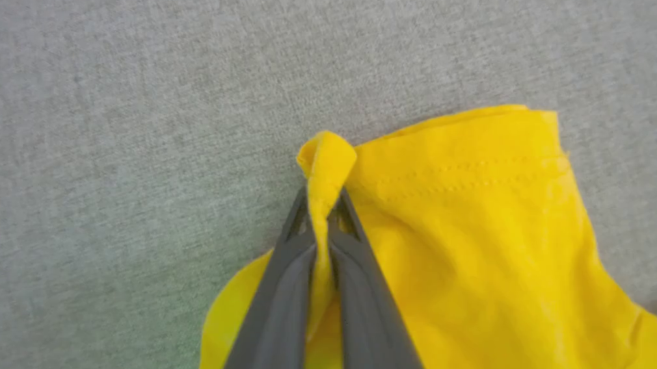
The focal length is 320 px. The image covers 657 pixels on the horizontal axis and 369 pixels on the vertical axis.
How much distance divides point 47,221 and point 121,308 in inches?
1.34

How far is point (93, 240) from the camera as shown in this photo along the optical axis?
0.286 feet

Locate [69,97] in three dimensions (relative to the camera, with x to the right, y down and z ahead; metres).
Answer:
(-0.077, -0.026, 0.087)

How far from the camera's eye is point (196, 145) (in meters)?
0.089

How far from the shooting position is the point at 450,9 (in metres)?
0.092

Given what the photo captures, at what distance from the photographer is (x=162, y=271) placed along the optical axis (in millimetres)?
88

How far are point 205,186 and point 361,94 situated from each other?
0.171 feet

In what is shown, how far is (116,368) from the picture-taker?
0.088 m

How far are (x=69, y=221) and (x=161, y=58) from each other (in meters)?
0.055

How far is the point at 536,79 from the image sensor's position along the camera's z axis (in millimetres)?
93

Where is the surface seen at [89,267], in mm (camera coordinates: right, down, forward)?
(-69, 24, 87)

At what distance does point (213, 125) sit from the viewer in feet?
0.292

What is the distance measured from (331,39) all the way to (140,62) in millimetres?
57

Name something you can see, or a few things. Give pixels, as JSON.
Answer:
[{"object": "garment", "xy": [481, 240]}]

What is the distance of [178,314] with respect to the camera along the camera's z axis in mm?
89
